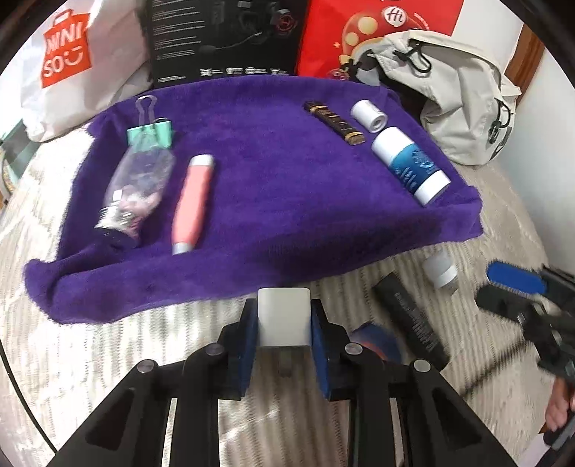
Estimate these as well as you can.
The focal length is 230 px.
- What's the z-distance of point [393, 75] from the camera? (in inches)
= 8.6
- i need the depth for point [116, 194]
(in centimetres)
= 11.4
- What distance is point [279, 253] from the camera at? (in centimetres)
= 10.9
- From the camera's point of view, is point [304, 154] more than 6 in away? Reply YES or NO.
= YES
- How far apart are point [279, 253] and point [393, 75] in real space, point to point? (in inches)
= 10.8
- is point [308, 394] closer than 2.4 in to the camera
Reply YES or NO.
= NO
